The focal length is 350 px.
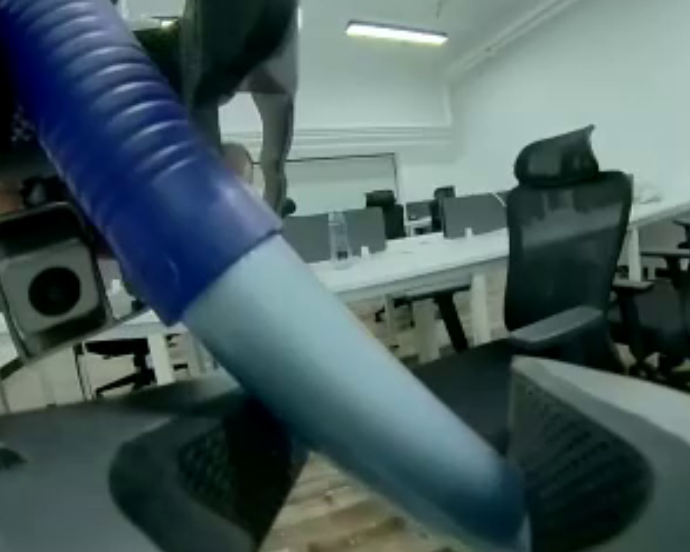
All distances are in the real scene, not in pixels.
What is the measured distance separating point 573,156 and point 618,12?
10.682ft

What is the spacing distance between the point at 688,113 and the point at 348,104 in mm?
4429

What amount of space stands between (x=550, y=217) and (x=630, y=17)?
3256mm

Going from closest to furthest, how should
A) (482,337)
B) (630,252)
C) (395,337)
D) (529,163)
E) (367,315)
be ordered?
(529,163) → (482,337) → (630,252) → (395,337) → (367,315)

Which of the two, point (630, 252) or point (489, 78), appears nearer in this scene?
point (630, 252)

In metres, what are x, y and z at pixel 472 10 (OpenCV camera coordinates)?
(1.749, -3.691, 3.834)

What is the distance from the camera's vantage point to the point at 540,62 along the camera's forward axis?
11.219ft

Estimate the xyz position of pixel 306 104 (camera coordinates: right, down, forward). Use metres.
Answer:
(-0.631, -2.485, 4.814)

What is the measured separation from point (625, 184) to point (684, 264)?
3.597 ft

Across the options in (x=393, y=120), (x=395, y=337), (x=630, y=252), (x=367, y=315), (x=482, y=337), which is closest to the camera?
(x=482, y=337)

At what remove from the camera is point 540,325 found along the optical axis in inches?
30.67

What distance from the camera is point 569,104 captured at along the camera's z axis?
128.73 inches

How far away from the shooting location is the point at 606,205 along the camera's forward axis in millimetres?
908

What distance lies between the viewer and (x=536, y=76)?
3.558 m

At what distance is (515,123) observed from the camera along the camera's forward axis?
414.9 centimetres

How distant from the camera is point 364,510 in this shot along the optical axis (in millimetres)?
1371

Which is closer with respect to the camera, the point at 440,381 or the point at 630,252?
the point at 440,381

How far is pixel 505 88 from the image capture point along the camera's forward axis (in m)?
4.088

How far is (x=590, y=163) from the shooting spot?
0.930 meters

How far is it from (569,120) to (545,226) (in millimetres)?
3285

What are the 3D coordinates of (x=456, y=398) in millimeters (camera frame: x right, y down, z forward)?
(343, 401, 1109)

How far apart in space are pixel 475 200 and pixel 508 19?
3.368m

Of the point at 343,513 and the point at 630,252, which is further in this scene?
the point at 630,252
